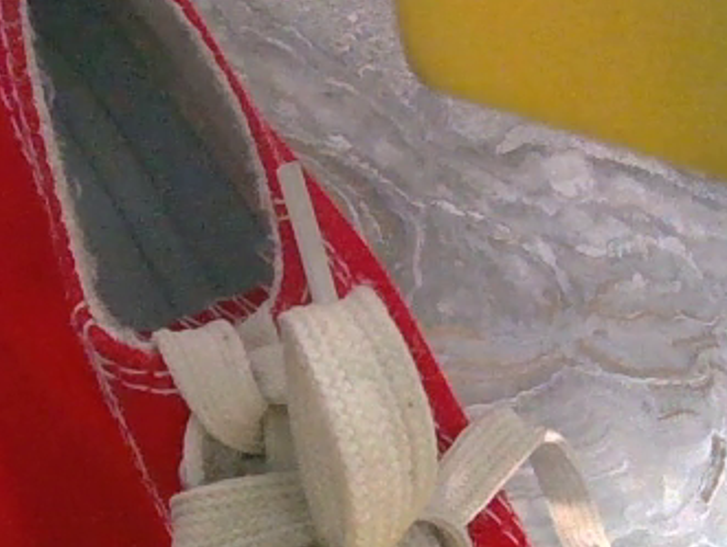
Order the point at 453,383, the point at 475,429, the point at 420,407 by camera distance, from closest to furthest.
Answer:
the point at 420,407 < the point at 475,429 < the point at 453,383

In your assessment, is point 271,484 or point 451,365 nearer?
point 271,484

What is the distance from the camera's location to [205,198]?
11.0cm

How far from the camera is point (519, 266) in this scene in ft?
0.75

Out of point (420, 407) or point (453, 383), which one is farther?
point (453, 383)

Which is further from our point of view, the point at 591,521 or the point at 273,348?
the point at 591,521

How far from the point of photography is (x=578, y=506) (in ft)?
0.65

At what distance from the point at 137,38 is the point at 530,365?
0.13m

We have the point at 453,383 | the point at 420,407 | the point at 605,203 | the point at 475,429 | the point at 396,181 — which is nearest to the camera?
the point at 420,407

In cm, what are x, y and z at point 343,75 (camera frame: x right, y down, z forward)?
(-0.5, -5.2, 22.8)

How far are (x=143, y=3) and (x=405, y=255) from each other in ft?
0.34

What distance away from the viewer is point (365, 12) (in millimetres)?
246

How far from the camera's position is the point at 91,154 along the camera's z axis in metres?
0.11

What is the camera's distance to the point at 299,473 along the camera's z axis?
81 millimetres

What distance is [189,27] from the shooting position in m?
0.12

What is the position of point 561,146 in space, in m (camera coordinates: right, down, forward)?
(0.060, -0.039, 0.268)

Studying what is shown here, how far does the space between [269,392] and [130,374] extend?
0.049 ft

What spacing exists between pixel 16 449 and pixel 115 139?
0.140 feet

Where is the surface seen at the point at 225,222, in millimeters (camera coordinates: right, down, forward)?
(-17, -6, 107)

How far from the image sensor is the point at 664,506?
212mm

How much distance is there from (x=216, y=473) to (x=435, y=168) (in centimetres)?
15.3

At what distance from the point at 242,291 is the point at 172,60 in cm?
3.6

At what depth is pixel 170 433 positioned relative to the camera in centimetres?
8.8
